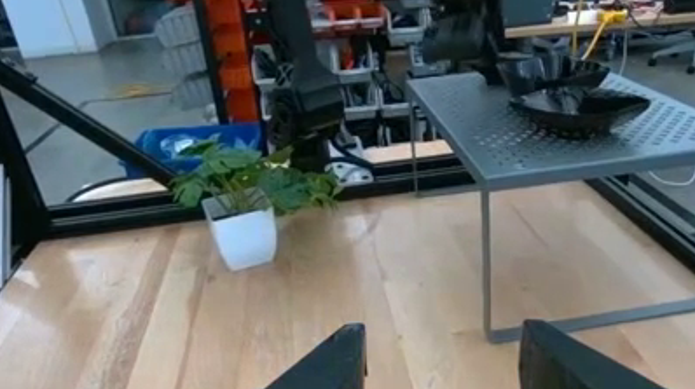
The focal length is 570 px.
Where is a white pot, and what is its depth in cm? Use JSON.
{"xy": [243, 232], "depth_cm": 59.8}
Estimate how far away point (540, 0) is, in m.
2.192
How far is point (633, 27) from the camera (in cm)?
224.3
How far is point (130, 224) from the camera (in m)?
0.730
